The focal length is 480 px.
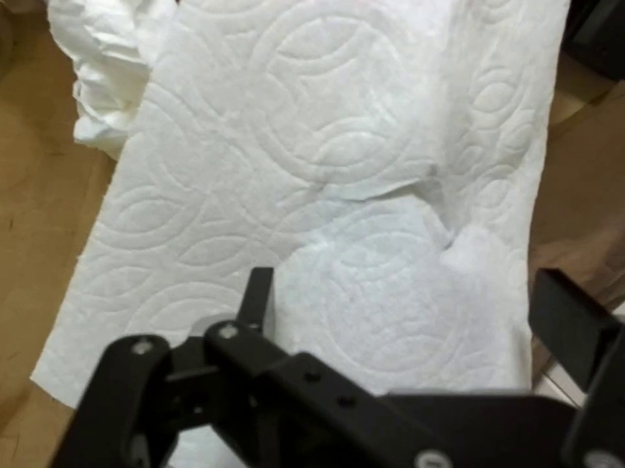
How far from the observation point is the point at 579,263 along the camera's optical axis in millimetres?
385

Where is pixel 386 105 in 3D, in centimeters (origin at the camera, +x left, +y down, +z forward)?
(-2.4, -4.1, 15.4)

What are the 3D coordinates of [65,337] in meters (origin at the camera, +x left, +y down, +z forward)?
(0.089, 0.038, 0.172)

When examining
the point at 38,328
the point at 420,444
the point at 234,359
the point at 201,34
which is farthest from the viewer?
the point at 38,328

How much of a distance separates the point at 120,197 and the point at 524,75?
14.8 centimetres

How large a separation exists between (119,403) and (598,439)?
0.081 meters

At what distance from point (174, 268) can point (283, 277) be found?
37mm

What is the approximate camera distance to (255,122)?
0.155 metres

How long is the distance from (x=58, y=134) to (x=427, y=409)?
20.6 centimetres

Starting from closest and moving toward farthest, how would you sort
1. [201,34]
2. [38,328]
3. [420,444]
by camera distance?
1. [420,444]
2. [201,34]
3. [38,328]

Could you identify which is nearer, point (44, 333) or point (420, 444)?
point (420, 444)

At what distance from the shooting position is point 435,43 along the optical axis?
153 millimetres

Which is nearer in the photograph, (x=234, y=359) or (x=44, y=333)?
(x=234, y=359)

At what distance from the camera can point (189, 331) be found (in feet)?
0.550

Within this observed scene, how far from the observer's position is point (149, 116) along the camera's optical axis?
0.507ft

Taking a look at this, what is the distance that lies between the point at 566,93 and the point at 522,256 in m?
0.183

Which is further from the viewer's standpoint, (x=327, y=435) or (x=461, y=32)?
(x=461, y=32)

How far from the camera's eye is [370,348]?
15.7 centimetres

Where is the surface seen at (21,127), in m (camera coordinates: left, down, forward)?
(0.130, -0.048, 0.214)

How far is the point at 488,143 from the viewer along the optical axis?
172mm

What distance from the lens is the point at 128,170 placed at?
159 mm

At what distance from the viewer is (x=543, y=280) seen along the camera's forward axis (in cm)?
15.1

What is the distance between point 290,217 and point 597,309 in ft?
0.307
